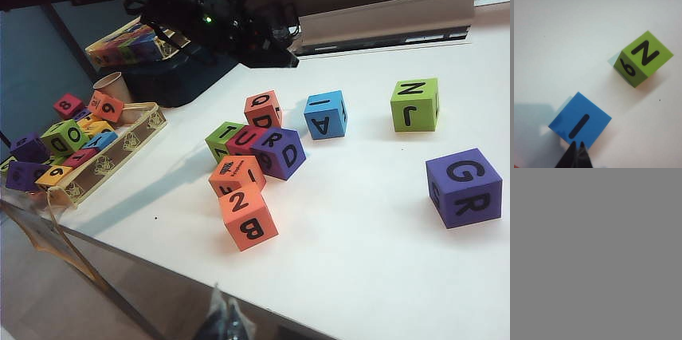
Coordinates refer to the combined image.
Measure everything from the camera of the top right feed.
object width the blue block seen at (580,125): 4.7 cm
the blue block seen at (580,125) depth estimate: 17.2 cm
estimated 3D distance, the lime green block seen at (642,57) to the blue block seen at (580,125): 11.5 cm
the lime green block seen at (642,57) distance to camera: 20.4 cm
